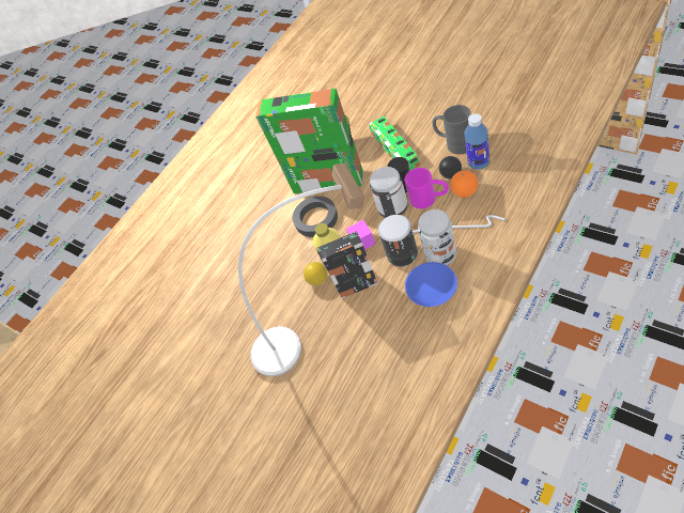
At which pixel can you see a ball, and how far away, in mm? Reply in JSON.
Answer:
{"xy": [450, 167], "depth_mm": 1413}

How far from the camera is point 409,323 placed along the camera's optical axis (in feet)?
4.13

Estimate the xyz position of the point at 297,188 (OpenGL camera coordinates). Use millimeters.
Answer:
(-119, 181, -1546)

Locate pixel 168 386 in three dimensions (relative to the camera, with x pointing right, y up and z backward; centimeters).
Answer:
(-39.8, -29.8, -132.6)

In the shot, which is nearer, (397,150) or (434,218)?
(434,218)

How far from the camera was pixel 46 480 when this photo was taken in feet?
4.17

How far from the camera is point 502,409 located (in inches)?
67.51

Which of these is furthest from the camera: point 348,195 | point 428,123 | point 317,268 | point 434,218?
point 428,123

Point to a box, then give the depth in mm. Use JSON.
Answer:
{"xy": [347, 264], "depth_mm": 1247}

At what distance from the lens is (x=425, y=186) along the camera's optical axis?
1366 mm

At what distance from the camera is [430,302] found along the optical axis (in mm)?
1267

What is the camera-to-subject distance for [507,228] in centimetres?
133.3

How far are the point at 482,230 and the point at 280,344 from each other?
53.4 centimetres

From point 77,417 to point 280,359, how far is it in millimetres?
506

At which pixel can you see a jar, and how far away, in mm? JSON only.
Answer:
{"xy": [437, 236], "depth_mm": 1227}

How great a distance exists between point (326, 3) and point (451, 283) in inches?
49.81

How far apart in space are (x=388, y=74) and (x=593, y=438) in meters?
1.20

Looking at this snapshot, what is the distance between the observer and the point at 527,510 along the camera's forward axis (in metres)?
1.55

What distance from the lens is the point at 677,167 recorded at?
202.9 cm

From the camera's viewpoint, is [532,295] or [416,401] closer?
[416,401]
